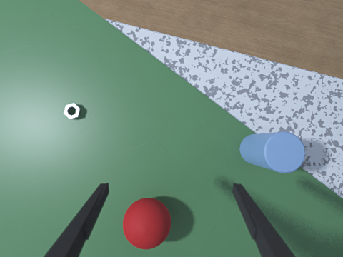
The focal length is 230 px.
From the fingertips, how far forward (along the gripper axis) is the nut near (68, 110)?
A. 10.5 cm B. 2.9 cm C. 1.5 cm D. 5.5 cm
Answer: A
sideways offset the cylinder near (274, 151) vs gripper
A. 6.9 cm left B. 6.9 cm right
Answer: B
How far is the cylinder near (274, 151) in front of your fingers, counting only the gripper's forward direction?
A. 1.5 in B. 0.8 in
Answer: A
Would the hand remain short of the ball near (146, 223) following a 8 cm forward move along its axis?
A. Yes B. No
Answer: B
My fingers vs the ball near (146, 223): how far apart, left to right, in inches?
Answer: 0.7 in left.
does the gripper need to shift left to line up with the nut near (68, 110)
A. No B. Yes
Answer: B
